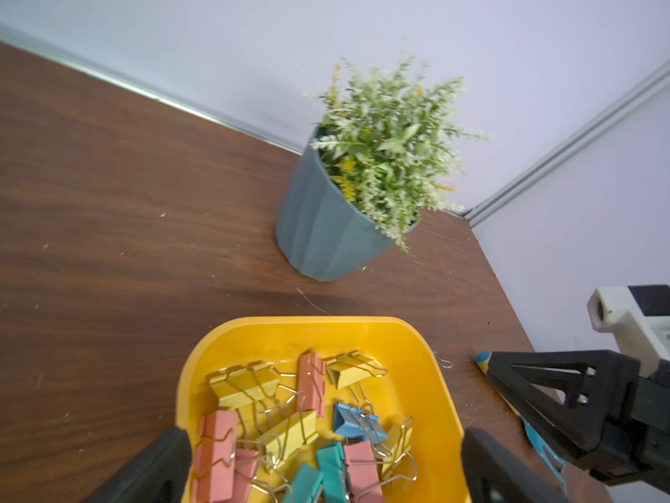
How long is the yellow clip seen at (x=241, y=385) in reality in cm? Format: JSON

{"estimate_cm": 5.3}

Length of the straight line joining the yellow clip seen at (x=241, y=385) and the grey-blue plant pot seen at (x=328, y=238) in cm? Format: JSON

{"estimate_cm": 14.4}

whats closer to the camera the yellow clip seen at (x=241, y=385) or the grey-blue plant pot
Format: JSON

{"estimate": "yellow clip"}

